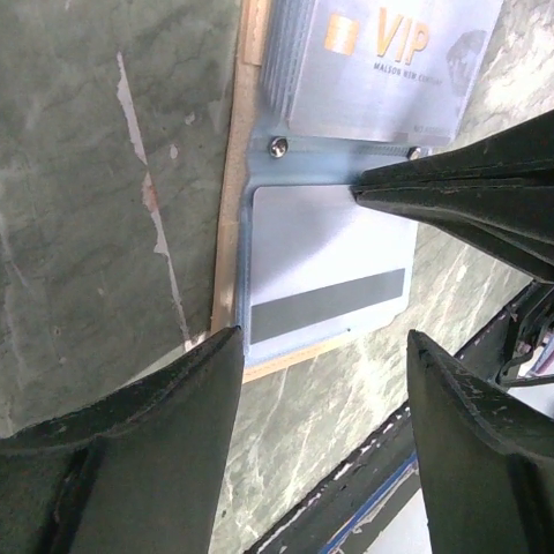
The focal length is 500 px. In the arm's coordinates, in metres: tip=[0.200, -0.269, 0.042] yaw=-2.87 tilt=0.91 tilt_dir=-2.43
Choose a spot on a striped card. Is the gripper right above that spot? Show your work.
Striped card: at (324, 271)
Spot straight below the gripper: (268, 307)
Offset right in the image ≈ 0.027 m
Offset up in the image ≈ 0.003 m
Image right, in the arm's axes = (cos(yaw), sin(yaw)) = (cos(-2.87), sin(-2.87)) = (-0.963, -0.268)
Image up, in the arm's axes = (-sin(yaw), cos(yaw)) = (0.268, -0.963)
Move = offset right × image right + offset up × image up = 0.027 × (-0.963, -0.268) + 0.003 × (0.268, -0.963) = (-0.025, -0.010) m
Goal = tip + move = (0.200, -0.269) + (-0.025, -0.010) = (0.175, -0.279) m
Length of the move = √((-0.025)² + (-0.010)²) = 0.027 m
Lined up (within 0.02 m)? 0.027 ≥ 0.02, so no
